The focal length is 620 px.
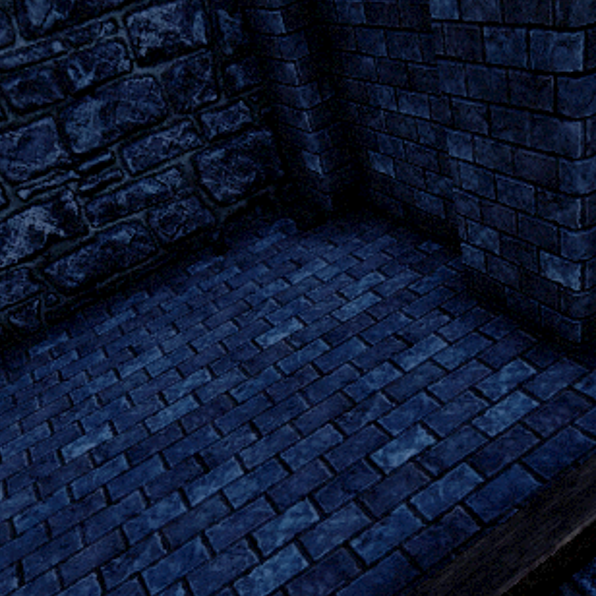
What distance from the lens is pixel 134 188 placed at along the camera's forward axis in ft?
17.8

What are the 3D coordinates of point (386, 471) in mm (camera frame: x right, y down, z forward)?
(468, 930, 3199)

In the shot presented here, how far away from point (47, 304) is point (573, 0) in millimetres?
4525

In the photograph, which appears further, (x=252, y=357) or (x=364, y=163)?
(x=364, y=163)

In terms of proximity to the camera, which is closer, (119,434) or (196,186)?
(119,434)

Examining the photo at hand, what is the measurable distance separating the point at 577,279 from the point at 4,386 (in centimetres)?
423

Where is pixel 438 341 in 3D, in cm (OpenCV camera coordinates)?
(90, 30, 393)

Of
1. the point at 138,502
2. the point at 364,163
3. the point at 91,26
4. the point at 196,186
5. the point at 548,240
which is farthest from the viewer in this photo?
the point at 196,186

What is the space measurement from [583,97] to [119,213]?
3870 mm

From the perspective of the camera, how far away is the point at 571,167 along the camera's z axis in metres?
2.91

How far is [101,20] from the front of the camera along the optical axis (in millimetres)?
4854

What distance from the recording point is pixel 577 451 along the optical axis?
2.97 m

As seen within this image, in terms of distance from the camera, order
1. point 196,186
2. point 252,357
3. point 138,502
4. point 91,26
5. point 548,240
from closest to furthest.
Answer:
1. point 548,240
2. point 138,502
3. point 252,357
4. point 91,26
5. point 196,186

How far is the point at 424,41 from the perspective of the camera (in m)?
3.92

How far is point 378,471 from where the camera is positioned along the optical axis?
321cm

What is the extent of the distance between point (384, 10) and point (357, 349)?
218 centimetres

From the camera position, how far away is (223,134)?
5612mm

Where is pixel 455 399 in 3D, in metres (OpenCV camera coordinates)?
(0.91, 0.60, 3.48)

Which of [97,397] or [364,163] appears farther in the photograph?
[364,163]

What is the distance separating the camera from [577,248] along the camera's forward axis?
3.13 m

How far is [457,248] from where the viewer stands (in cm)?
466

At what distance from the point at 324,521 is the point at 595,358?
5.86 ft

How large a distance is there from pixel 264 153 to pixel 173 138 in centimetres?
87
